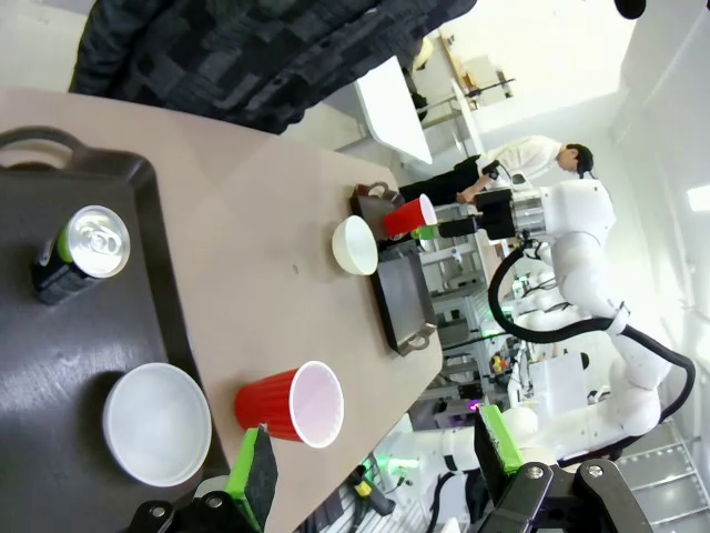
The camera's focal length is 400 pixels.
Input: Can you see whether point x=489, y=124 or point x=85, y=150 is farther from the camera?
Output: point x=489, y=124
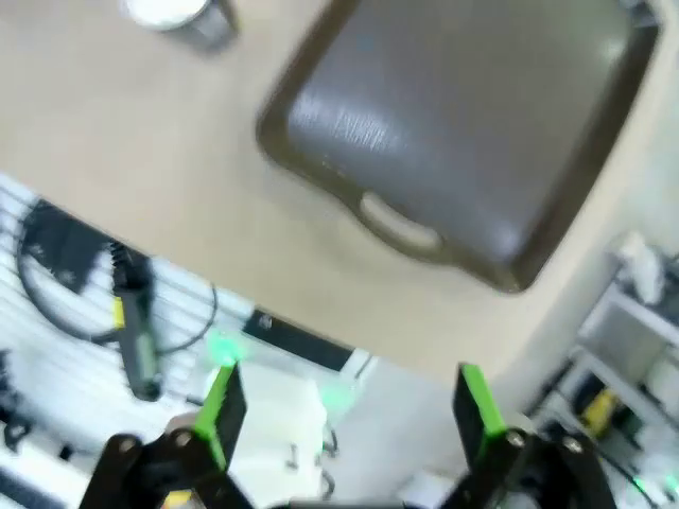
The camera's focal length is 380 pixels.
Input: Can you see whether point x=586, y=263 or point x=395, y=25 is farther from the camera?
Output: point x=586, y=263
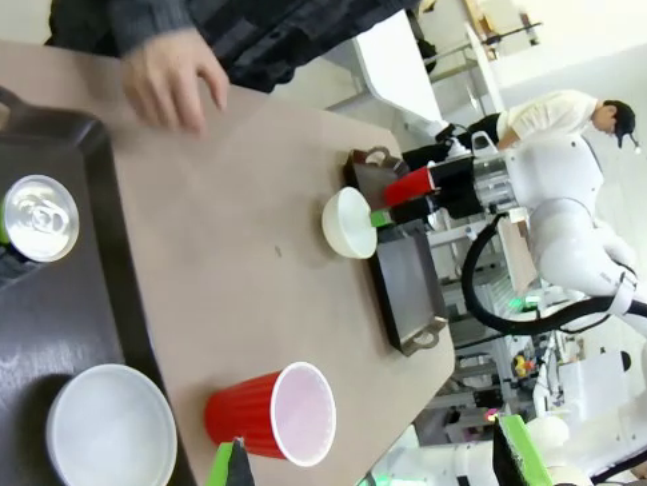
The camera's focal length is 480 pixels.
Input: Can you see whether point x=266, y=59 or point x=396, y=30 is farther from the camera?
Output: point x=396, y=30
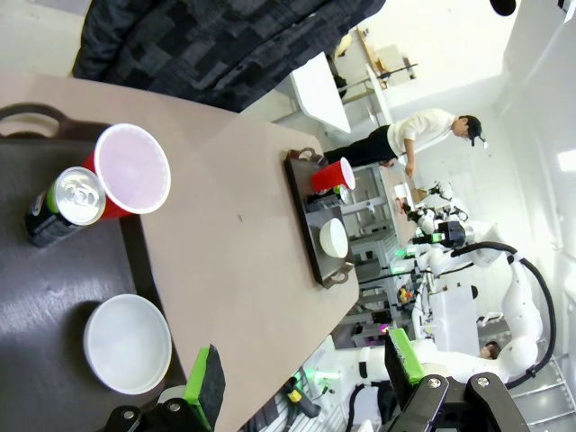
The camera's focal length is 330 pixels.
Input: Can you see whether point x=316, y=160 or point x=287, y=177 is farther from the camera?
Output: point x=316, y=160
